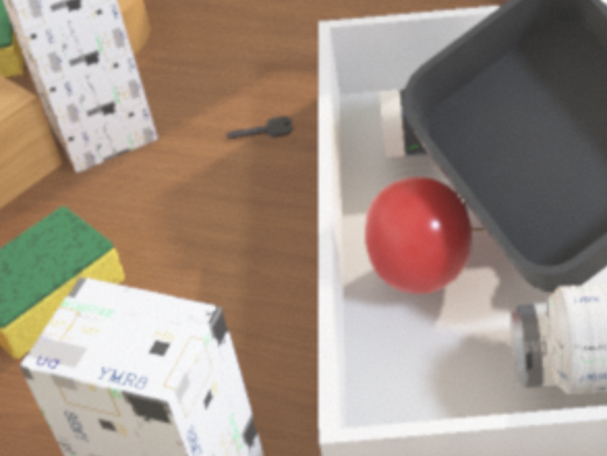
### How far off is the bin seen at (560, 131) from whoever took this picture?
78.6 centimetres

### distance from camera to the box seen at (150, 413)?
59.5 centimetres

### Do you think pixel (564, 226) or pixel (108, 305) is closer to the camera?
pixel (108, 305)

